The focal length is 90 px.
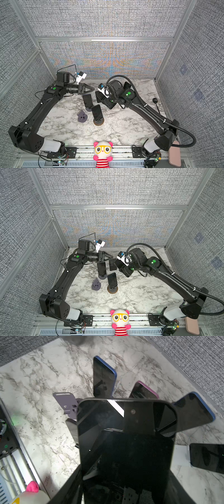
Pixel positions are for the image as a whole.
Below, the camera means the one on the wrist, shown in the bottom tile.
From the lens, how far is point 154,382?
0.417 meters

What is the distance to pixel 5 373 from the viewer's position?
42.5cm

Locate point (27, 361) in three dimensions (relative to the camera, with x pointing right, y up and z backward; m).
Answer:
(-0.386, 0.251, -0.440)

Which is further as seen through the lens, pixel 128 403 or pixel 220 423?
pixel 220 423

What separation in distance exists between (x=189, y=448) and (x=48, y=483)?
0.491 metres

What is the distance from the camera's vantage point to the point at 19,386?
41.1cm

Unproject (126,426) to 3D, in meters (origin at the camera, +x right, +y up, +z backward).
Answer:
(0.011, -0.004, -0.067)

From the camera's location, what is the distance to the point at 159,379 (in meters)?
0.421

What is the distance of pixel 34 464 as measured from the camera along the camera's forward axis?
13.54 inches

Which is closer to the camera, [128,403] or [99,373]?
[128,403]

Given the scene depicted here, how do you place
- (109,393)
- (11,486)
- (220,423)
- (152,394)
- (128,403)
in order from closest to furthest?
(128,403)
(152,394)
(109,393)
(11,486)
(220,423)

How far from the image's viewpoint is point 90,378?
42.1 cm

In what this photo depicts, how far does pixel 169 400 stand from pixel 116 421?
0.424 meters

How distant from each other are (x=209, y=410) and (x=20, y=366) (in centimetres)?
68.8

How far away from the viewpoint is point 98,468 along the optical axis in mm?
77

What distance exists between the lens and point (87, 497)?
8.4cm

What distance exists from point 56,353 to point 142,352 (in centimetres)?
41.7
